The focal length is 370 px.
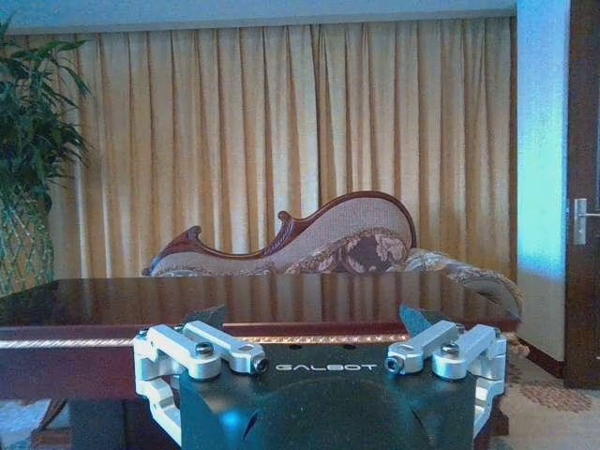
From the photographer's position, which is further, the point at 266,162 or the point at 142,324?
the point at 266,162

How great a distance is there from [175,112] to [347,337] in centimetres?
258.9

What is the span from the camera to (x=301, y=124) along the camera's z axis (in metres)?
2.780

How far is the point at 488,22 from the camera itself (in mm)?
2760

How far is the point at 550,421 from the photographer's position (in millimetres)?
1663

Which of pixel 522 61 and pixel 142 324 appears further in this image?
pixel 522 61

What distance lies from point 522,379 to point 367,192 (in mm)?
1380

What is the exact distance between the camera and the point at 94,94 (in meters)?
2.781

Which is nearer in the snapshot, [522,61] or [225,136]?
[522,61]

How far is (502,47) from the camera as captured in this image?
2767 mm

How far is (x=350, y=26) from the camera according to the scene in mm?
2774

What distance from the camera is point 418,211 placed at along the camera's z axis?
284.2 centimetres

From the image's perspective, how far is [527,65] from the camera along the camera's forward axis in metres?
2.259

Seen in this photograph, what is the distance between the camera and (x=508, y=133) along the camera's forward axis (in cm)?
278.5

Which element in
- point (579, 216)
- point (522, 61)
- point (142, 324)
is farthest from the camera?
point (522, 61)

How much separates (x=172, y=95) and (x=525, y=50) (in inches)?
95.72

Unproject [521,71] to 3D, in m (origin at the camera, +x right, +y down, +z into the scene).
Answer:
(1.435, -0.991, 2.323)

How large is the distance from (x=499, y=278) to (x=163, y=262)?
5.980 ft

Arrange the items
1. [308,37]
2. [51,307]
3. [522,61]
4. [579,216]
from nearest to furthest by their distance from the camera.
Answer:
[51,307], [579,216], [522,61], [308,37]

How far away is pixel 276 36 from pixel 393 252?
73.91 inches

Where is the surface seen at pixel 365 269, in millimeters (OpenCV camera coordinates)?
(372, 231, 1996)

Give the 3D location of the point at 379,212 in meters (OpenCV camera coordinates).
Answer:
(0.505, -0.089, 2.244)

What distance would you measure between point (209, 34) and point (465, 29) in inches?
76.33
